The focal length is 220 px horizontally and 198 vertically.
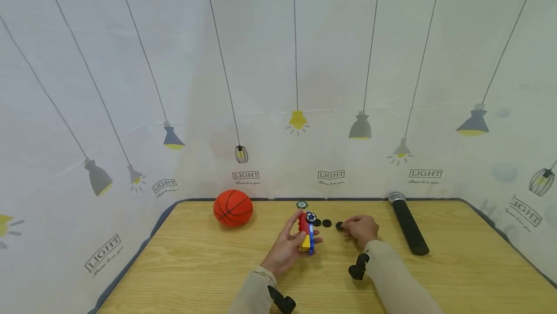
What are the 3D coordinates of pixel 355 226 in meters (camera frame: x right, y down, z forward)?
(0.199, 0.197, 0.561)

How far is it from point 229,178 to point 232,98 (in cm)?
30.6

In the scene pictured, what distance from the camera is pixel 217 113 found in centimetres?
64.0

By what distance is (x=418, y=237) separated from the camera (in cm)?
57.2

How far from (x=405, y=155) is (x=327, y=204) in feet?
0.989

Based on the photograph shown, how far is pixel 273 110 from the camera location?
62.6 cm

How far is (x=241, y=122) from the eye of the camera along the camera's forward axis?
2.152 feet

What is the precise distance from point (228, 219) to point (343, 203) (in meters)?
0.389

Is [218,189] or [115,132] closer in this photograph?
[115,132]

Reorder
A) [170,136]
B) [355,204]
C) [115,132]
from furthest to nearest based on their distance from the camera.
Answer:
[355,204]
[170,136]
[115,132]

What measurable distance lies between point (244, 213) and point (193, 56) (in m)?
0.492

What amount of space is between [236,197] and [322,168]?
0.292m

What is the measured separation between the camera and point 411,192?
0.725m

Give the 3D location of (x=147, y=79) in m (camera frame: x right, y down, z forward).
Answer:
(-0.349, -0.232, 0.586)

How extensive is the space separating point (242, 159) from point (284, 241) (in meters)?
0.331

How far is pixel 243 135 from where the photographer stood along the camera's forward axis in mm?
680

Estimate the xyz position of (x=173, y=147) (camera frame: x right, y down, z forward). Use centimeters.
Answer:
(-32.9, -3.4, 69.1)

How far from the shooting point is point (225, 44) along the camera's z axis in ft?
1.775

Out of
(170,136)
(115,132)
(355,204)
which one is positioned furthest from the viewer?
(355,204)

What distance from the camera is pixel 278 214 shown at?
0.731 meters

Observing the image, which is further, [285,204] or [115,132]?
[285,204]

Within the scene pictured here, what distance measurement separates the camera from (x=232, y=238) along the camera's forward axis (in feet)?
2.117

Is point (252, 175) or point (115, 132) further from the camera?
point (252, 175)
